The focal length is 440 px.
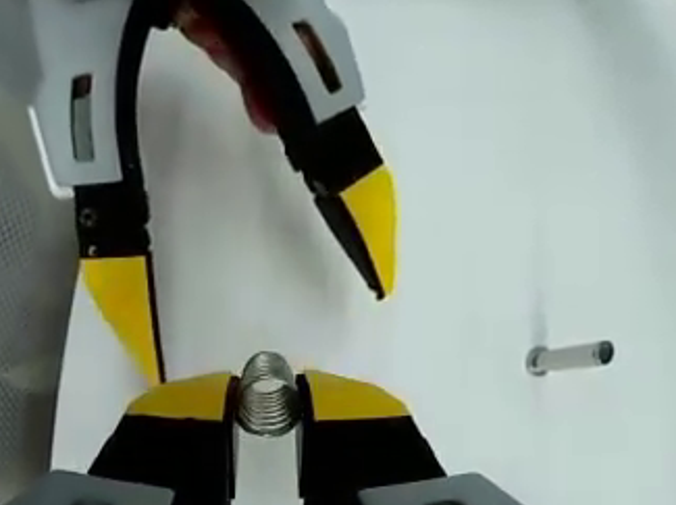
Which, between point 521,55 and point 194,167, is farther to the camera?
point 521,55

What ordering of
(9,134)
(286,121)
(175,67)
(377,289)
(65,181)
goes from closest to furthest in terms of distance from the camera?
(65,181) → (286,121) → (377,289) → (9,134) → (175,67)

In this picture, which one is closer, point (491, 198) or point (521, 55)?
point (491, 198)

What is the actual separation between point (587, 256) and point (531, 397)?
0.095 meters

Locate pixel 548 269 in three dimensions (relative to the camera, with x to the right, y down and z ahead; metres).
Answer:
(0.126, 0.014, 0.242)

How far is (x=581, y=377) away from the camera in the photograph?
8.98 inches

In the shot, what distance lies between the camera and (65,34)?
0.098 metres

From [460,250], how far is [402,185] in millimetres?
48

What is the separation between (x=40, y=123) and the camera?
0.103 m

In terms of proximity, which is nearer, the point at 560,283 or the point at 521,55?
the point at 560,283

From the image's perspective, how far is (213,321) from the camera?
204 millimetres

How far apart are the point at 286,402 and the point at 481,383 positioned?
0.465 ft

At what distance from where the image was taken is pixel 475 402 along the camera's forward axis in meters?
0.215

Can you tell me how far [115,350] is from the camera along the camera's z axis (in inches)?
7.56

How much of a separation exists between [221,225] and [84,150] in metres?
0.109

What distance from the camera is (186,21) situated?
134mm

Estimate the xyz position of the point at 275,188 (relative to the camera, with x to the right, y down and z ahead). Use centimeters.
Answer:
(-3.3, -3.4, 22.8)

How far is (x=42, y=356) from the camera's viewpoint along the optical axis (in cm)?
22.9

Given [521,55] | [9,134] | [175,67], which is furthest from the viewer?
[521,55]

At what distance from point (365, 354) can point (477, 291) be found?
0.228 ft

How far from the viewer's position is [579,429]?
0.219 meters

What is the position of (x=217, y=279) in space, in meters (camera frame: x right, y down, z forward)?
(-0.058, 0.014, 0.210)

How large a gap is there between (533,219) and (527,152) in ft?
0.148
